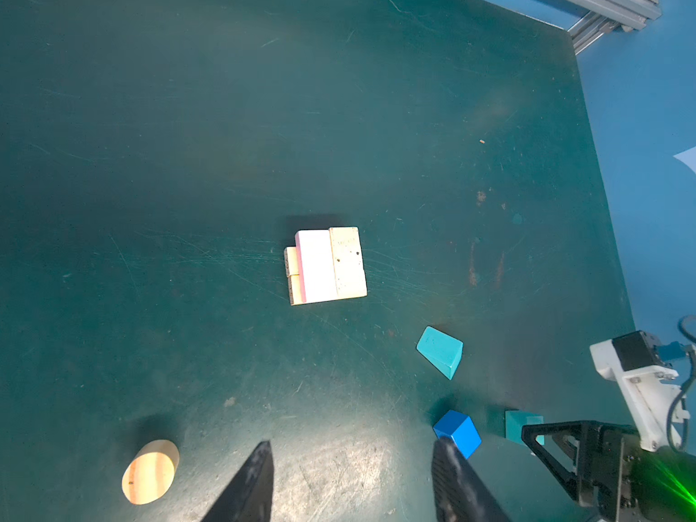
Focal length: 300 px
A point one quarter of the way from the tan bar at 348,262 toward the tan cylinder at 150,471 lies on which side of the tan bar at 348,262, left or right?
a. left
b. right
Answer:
a
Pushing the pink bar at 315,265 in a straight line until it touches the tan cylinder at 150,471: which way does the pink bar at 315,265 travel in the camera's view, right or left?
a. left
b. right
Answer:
a
